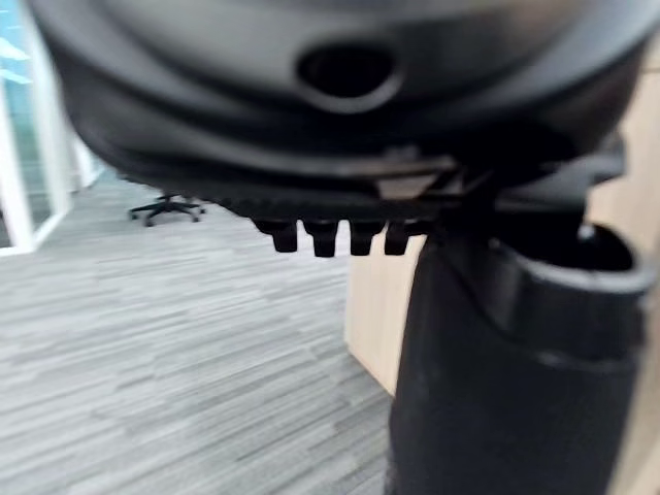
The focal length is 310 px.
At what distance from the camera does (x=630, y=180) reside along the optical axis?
0.365 metres

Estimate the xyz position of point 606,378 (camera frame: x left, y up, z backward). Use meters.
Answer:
(-0.054, -0.023, -0.063)

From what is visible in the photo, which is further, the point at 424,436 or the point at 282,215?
the point at 424,436

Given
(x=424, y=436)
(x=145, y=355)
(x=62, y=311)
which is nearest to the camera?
(x=424, y=436)

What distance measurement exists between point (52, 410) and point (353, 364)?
797 mm

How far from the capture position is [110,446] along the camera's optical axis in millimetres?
705

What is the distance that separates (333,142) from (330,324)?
114.7 cm

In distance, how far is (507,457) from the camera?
6.0 cm

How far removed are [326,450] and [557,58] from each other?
83.5 cm

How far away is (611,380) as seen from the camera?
64 mm

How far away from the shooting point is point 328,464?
70.5cm

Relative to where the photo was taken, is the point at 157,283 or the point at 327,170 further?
the point at 157,283

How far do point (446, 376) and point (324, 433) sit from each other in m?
0.813

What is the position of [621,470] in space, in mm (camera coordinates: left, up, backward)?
(-390, -285, -427)

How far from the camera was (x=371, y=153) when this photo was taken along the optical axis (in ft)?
0.149

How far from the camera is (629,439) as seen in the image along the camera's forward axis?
414mm

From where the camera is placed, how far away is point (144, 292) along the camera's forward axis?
4.185 feet

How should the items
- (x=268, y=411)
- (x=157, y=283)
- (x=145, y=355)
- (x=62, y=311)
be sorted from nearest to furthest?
(x=268, y=411)
(x=145, y=355)
(x=62, y=311)
(x=157, y=283)

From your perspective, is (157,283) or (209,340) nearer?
(209,340)

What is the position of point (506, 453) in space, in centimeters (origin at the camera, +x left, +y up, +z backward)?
(-3.1, -3.5, -5.9)

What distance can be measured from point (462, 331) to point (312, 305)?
1.234 metres

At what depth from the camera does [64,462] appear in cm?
65.9

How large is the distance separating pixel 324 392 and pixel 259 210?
90.1 cm
